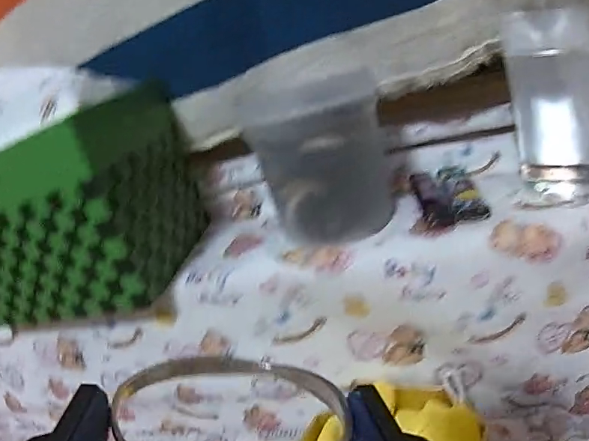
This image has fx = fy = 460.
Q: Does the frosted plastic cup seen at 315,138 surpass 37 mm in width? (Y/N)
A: Y
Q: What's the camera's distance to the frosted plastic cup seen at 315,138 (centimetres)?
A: about 25.2 cm
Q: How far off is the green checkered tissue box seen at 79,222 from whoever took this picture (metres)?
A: about 0.270 m
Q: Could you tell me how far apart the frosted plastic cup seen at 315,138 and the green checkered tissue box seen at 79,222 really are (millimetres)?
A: about 150 mm
